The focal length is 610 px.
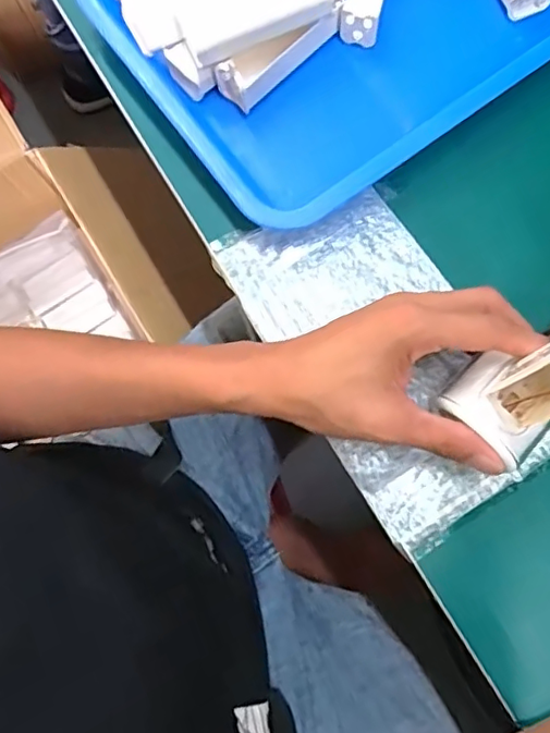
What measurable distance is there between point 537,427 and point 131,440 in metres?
0.359

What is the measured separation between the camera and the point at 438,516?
36.9 cm

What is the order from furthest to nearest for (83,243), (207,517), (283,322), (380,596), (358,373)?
1. (83,243)
2. (380,596)
3. (207,517)
4. (283,322)
5. (358,373)

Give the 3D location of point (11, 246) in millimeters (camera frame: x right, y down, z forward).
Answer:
(-393, -183, 933)

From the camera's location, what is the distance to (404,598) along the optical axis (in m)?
0.649

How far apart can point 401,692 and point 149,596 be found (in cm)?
29.0

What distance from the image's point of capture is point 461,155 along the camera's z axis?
417mm

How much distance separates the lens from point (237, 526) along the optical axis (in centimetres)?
53.3

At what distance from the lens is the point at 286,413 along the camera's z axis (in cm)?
33.6

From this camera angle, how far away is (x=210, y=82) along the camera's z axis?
40.9 cm

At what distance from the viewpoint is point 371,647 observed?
0.562 metres

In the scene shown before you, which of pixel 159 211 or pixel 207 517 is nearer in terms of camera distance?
pixel 207 517

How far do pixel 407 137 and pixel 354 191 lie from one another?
0.050 meters

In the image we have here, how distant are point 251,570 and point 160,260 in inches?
24.51

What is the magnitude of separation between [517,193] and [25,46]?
111.6 cm

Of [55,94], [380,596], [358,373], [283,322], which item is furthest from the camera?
[55,94]

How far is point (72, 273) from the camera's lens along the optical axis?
3.200 ft

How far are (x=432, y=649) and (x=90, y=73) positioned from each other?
117.5 cm

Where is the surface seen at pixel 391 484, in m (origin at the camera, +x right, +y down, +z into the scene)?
(0.071, 0.069, 0.372)

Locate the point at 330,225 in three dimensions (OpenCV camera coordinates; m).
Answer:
(0.038, -0.096, 0.403)

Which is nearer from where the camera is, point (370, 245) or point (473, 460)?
point (473, 460)

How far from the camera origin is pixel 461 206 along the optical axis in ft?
1.370
